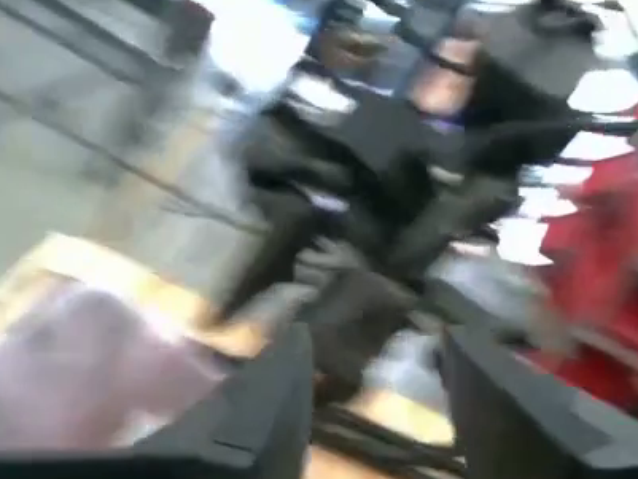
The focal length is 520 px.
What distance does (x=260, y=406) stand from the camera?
0.067 m

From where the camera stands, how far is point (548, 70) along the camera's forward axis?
0.767ft

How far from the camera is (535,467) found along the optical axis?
0.066m

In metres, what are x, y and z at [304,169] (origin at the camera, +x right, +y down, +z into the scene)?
(-0.007, -0.037, 0.279)

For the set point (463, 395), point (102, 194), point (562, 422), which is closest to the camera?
point (562, 422)

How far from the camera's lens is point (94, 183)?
225.5 centimetres

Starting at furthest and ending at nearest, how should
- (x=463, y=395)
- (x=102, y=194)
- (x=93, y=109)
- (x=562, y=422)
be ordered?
(x=93, y=109), (x=102, y=194), (x=463, y=395), (x=562, y=422)

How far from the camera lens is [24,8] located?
2963 millimetres

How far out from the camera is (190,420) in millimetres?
64

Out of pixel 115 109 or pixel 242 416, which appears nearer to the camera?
pixel 242 416

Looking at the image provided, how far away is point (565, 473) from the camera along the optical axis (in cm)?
5.9

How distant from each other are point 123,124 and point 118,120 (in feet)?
0.147

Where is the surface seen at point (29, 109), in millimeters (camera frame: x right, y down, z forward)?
(-1327, -597, 2429)

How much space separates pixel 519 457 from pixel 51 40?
11.882 feet

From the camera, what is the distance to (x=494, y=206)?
277 mm

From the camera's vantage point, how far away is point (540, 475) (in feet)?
0.211

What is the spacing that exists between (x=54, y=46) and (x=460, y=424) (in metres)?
3.581

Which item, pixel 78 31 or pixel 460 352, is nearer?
pixel 460 352

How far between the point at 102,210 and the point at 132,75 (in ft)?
3.829

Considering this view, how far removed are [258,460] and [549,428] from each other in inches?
1.41

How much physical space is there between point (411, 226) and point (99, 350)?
22.2 cm

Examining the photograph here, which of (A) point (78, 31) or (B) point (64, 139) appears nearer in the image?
(B) point (64, 139)

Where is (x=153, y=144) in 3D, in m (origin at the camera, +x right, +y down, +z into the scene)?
(-0.828, -0.477, 2.637)
